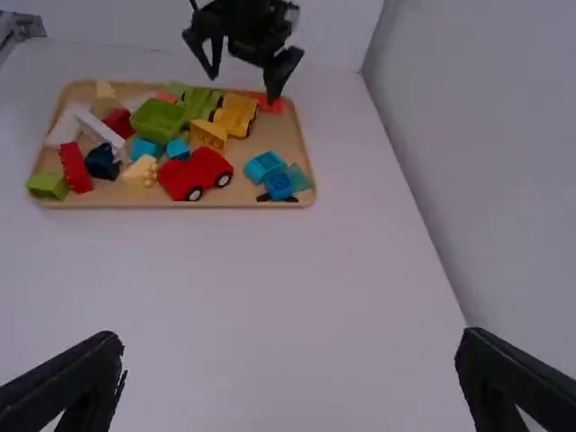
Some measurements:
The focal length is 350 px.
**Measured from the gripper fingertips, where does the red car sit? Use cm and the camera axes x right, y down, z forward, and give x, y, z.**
-13.8, -8.8, 37.0

